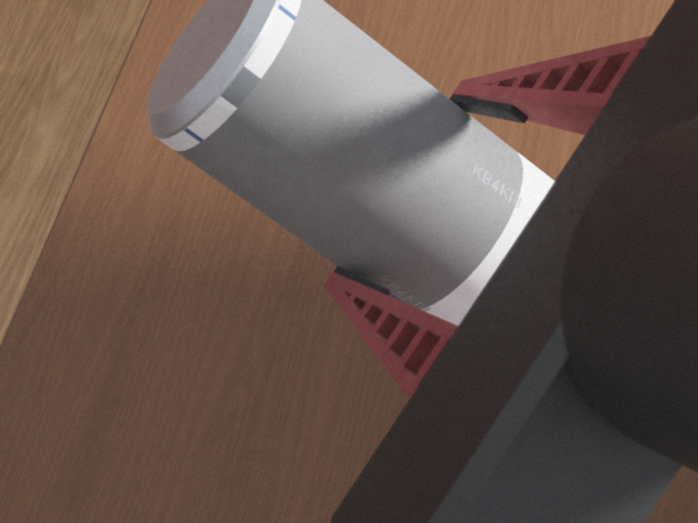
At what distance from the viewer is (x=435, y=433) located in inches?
13.40

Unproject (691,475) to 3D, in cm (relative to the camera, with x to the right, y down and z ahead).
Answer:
(15.4, 9.6, 79.8)

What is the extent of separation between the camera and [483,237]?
0.45m

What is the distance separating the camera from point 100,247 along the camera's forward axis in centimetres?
87.7

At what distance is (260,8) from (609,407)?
15.8 cm

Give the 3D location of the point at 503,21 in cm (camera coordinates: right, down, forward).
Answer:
(8.6, -13.3, 98.4)

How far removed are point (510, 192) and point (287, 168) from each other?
61 mm

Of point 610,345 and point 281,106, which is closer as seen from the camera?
point 610,345

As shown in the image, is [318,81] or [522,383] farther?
[318,81]

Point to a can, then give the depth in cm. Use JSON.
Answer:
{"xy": [345, 148], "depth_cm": 43.7}

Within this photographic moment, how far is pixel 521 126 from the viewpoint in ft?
3.06

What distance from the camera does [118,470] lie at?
2.610 feet

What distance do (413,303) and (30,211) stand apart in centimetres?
161.8

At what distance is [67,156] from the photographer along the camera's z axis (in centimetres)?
209.2

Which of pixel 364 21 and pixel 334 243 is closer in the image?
pixel 334 243

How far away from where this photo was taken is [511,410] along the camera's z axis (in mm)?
325

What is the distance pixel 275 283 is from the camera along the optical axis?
0.86 metres

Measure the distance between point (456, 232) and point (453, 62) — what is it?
0.52m
